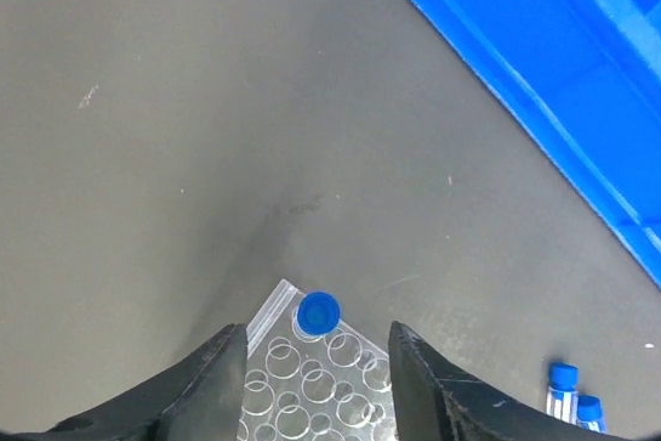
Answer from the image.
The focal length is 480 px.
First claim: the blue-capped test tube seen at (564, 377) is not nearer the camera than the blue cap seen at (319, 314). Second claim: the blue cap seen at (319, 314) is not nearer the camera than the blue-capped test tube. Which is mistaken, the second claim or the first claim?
the second claim
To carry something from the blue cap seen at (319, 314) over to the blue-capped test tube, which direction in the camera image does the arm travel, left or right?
right
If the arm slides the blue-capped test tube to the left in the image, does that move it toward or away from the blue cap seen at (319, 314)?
toward
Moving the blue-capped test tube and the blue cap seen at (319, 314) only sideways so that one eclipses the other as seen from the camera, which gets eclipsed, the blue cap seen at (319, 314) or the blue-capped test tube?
the blue-capped test tube
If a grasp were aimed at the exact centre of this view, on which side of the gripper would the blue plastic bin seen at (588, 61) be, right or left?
right
